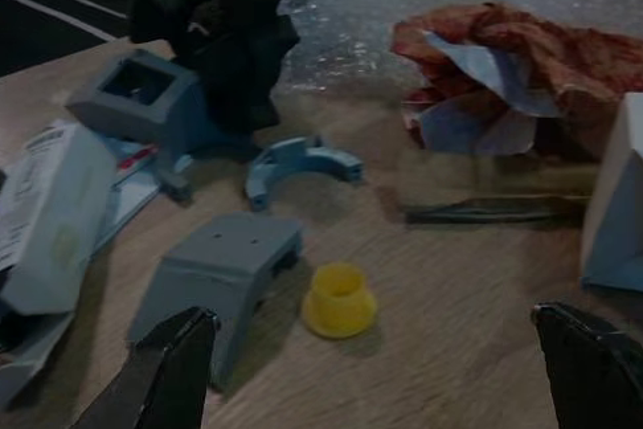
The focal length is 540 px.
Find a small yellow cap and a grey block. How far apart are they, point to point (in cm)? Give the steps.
Small yellow cap: at (339, 303), depth: about 20.8 cm
Grey block: at (221, 269), depth: about 21.4 cm
Gap across the image: about 4.9 cm
Depth gap = 21.4 - 20.8 = 0.6 cm
Distance = sqrt(gap across the image^2 + depth gap^2) = sqrt(4.9^2 + 0.6^2) = 4.9 cm
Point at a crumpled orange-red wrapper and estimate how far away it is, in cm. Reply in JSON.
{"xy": [537, 74], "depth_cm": 25.8}
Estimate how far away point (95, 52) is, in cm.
43.9
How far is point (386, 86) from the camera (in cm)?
36.7
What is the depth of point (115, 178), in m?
0.282
